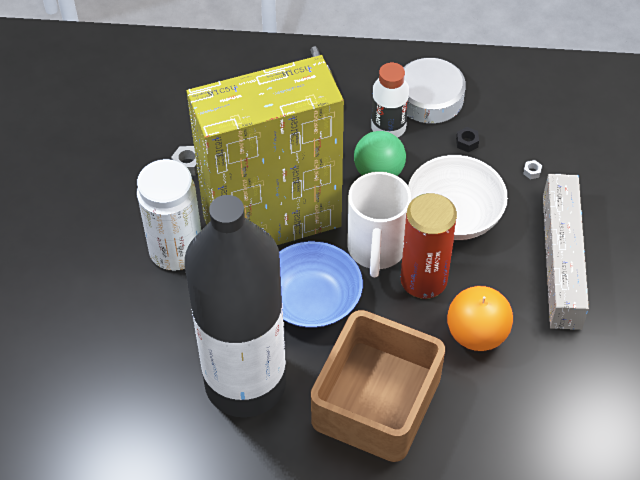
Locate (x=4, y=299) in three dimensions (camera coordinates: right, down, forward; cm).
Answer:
(-35.4, 6.7, 139.6)

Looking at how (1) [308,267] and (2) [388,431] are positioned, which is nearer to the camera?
(2) [388,431]

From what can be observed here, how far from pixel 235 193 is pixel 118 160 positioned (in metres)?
0.24

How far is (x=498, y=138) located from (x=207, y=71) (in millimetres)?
380

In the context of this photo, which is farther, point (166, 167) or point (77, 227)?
point (77, 227)

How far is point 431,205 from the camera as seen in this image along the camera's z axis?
1302mm

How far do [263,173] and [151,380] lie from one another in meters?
0.25

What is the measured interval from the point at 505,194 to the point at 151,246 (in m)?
0.41

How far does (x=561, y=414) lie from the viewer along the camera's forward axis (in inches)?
51.63

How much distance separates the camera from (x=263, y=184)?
4.382ft

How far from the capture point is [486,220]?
4.734ft

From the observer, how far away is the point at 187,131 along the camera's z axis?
5.037 ft

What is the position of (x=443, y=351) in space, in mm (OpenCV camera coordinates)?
(128, 115, 1287)

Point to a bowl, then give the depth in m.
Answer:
[318, 284], 1.401 m

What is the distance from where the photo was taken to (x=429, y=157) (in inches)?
59.47

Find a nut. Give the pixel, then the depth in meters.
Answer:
[467, 144], 1.504 meters

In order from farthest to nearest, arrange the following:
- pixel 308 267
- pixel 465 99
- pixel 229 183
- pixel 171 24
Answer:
pixel 171 24, pixel 465 99, pixel 308 267, pixel 229 183

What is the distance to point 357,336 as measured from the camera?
134.5cm

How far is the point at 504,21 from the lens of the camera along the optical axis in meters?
2.72
